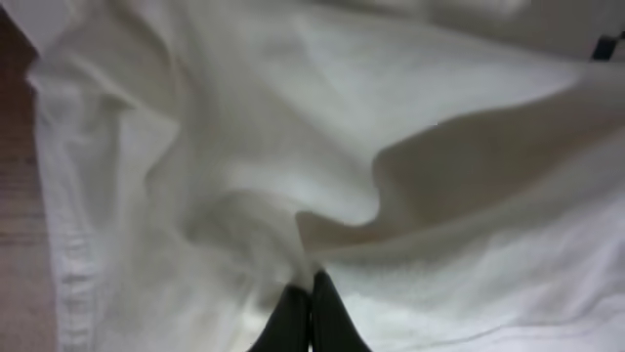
Report the distance the white cloth at (195,147) lies ahead of the fingertips along the gripper's heading. In cm, please. Format: JSON
=> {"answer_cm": 1.9}
How much do the fingers need to go left or right to get in line with the white cloth at (195,147)? In cm, please. Format: JSON Positive means right.
=> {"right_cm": -3.5}
